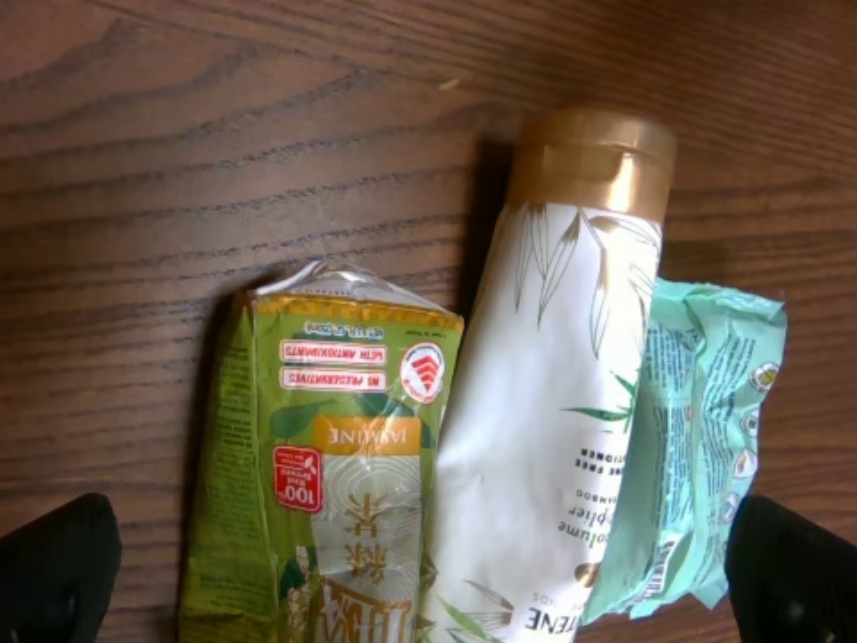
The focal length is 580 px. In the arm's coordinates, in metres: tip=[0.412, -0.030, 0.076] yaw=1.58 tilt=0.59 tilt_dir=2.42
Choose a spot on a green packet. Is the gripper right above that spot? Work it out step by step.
Green packet: pixel (718, 327)
Where the gripper would land: (337, 467)
Offset right in the image ≈ 0.145 m
Offset up in the image ≈ 0.030 m
Image right, in the arm's axes = (cos(yaw), sin(yaw)) = (cos(1.58), sin(1.58)) = (-0.009, 1.000)
Image up, in the arm's axes = (-sin(yaw), cos(yaw)) = (-1.000, -0.009)
Move = offset right × image right + offset up × image up = 0.145 × (-0.009, 1.000) + 0.030 × (-1.000, -0.009) = (-0.031, 0.145) m
New position = tip + move = (0.412, -0.030) + (-0.031, 0.145) = (0.381, 0.115) m
Distance to move = √((-0.031)² + 0.145²) = 0.148 m
Lined up (within 0.02 m)? 0.148 ≥ 0.02, so no
